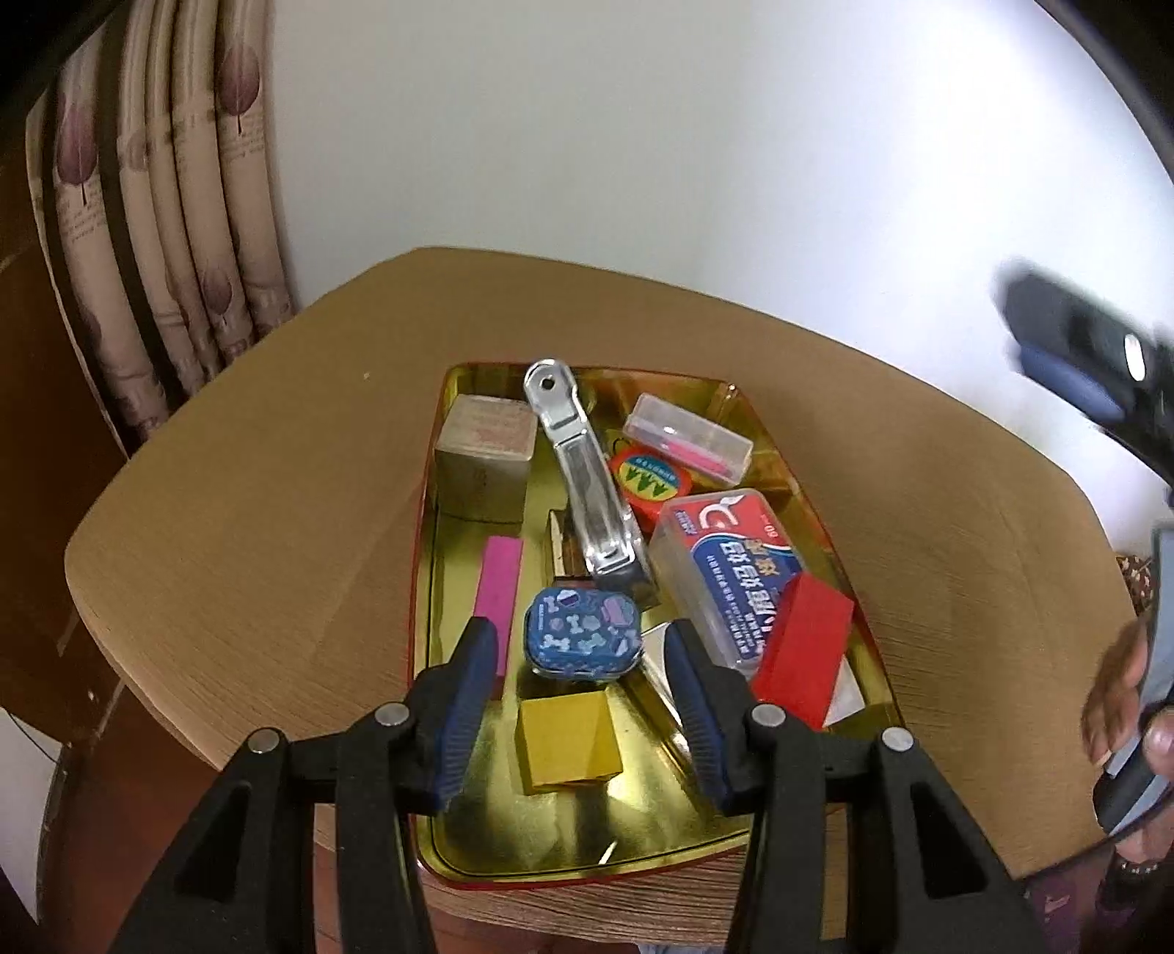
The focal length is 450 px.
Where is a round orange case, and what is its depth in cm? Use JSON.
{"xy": [650, 478], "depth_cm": 25.2}
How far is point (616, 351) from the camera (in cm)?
35.7
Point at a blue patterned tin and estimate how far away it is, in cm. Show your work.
Pixel: (584, 639)
Edges: (523, 628), (642, 638)
Size in the image = sqrt((642 - 523)^2 + (638 - 628)^2) = 119 px
True size: about 4.5 cm
Depth = focal length * true size / size in the image = 450 * 4.5 / 119 = 17.0 cm
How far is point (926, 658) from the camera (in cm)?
19.9
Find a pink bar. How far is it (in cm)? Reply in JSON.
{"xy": [500, 588], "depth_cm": 17.9}
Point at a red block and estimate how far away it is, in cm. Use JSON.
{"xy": [804, 646], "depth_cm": 15.9}
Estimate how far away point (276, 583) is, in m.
0.212
